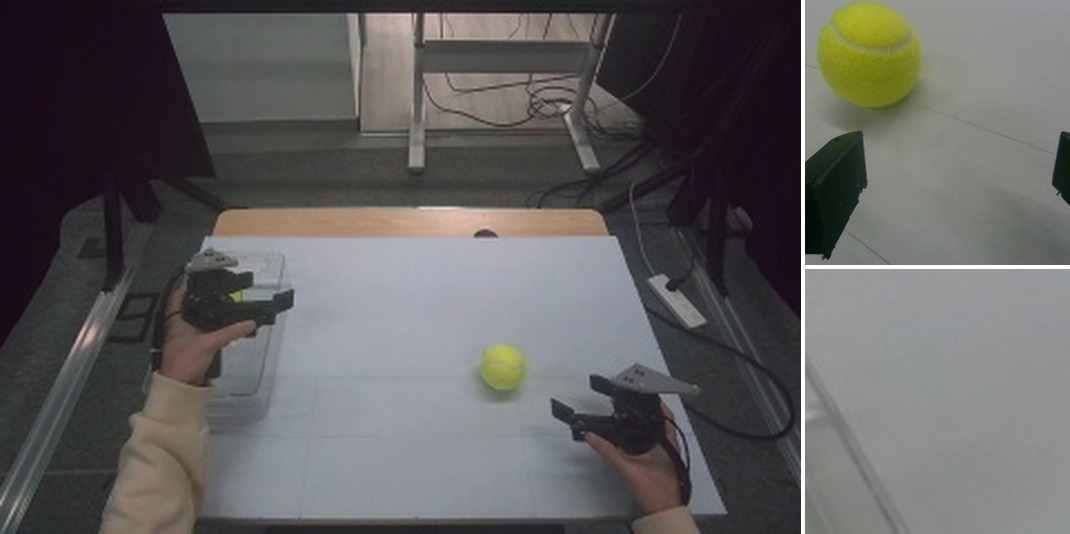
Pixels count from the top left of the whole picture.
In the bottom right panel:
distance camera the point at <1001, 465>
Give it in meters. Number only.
0.255

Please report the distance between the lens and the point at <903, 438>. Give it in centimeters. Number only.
25.9

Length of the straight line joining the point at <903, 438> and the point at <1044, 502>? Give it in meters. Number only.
0.067

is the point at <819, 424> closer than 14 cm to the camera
No

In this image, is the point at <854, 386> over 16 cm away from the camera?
Yes

